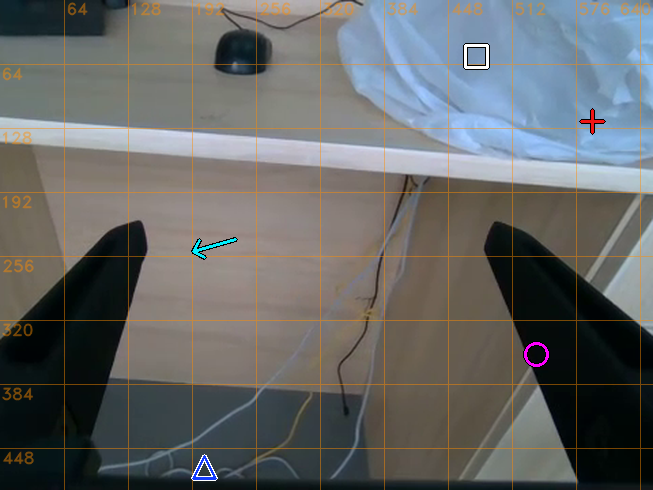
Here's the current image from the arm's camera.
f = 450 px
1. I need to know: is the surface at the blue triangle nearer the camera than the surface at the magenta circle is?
Nope.
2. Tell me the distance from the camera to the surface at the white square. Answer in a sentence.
The surface at the white square has a depth from the camera of 0.301 meters.
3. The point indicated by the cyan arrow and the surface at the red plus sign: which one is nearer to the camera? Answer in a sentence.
Of the point indicated by the cyan arrow and the surface at the red plus sign, the one in front from the camera's view is the surface at the red plus sign.
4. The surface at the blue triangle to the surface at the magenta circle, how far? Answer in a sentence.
Between the surface at the blue triangle and the surface at the magenta circle, the distance is 1.058 meters.
